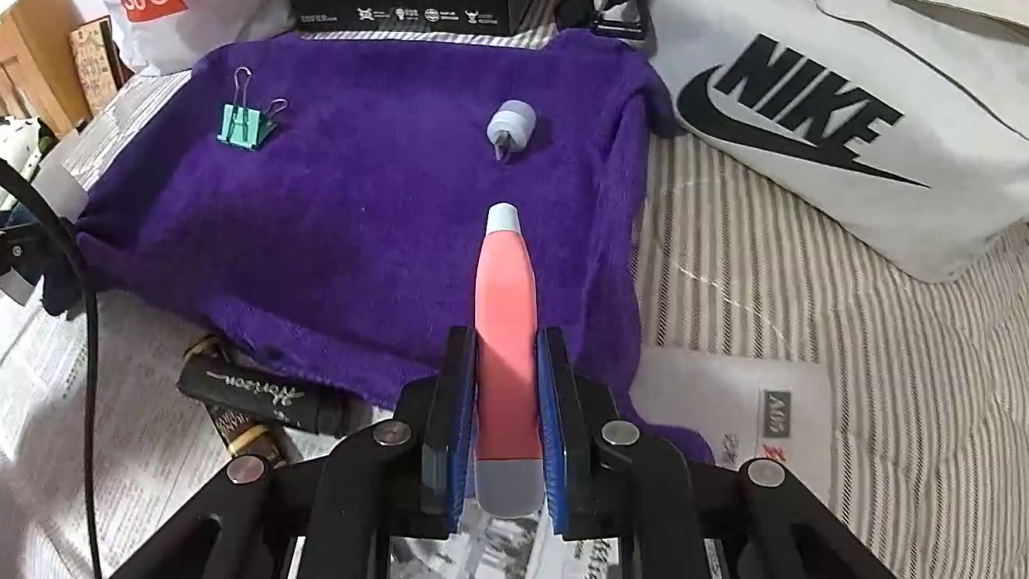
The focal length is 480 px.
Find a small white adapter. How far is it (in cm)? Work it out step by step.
Pixel: (511, 126)
Opposite edges: (496, 156), (524, 103)
Apparent size = sqrt((524 - 496)^2 + (156 - 103)^2) = 60 px
True size: about 3.4 cm
Depth = focal length * true size / apparent size = 480 * 3.4 / 60 = 27.2 cm
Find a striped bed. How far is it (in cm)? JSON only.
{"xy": [845, 312], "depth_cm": 19.5}
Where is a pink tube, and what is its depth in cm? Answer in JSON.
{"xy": [505, 312], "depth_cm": 12.1}
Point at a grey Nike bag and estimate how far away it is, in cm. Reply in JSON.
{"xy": [845, 66], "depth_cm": 16.9}
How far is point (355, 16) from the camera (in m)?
0.378
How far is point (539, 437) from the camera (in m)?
0.102
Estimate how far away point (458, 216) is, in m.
0.240
